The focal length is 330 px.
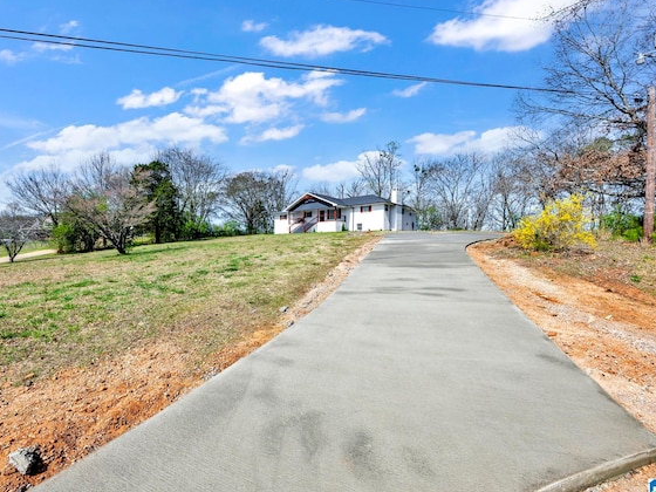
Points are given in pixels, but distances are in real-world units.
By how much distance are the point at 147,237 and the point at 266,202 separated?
14.5 m

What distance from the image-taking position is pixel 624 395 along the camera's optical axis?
2.74 metres

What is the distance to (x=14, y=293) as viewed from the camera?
7.09m

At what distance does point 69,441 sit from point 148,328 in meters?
2.40

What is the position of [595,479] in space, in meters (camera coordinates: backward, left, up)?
(-1.78, -1.40, -1.22)

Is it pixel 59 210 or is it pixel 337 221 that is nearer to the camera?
pixel 59 210

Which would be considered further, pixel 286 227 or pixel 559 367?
pixel 286 227

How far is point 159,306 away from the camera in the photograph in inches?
218

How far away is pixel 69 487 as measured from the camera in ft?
5.63

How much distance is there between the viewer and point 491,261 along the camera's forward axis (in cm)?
950

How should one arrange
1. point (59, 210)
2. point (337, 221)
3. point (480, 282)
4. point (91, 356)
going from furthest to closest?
point (337, 221) > point (59, 210) > point (480, 282) > point (91, 356)

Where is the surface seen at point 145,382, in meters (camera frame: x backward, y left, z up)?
(-3.01, 1.69, -1.26)

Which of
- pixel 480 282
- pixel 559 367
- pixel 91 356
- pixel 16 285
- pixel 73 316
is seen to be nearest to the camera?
pixel 559 367

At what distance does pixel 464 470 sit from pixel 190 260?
38.9ft

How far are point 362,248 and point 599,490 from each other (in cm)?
1164

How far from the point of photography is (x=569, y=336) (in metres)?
4.05

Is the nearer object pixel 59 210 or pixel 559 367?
pixel 559 367

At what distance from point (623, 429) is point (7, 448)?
13.1 feet

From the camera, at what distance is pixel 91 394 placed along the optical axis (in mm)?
2821

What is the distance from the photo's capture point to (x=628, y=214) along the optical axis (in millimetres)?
12569

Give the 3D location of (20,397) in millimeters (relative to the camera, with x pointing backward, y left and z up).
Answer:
(-2790, 2673, -1315)

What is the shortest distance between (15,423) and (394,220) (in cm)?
3298

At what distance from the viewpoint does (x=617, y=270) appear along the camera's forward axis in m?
7.62
